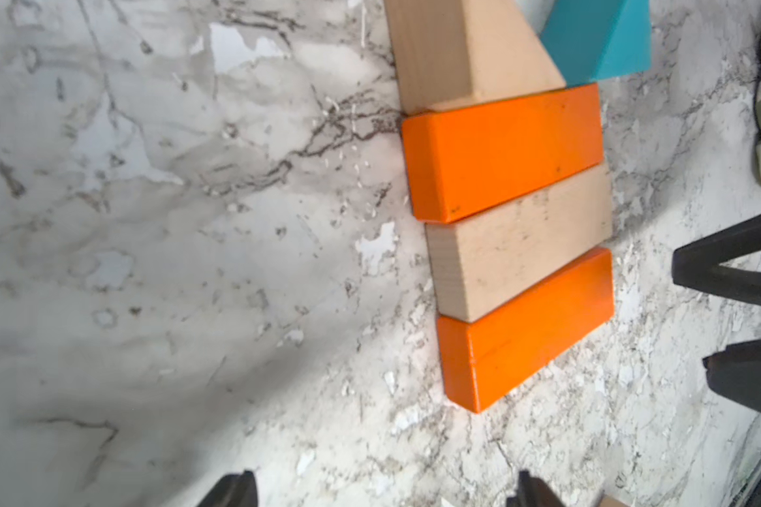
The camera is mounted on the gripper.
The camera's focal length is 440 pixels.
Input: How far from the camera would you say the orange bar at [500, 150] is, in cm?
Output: 13.4 cm, roughly.
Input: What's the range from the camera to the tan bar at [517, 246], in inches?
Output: It's 5.7 in away.
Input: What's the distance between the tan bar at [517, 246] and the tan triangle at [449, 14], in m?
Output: It's about 0.071 m.
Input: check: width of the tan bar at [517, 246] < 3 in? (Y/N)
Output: Y
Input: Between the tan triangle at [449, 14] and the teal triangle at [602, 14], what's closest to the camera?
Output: The tan triangle, by the look of it.
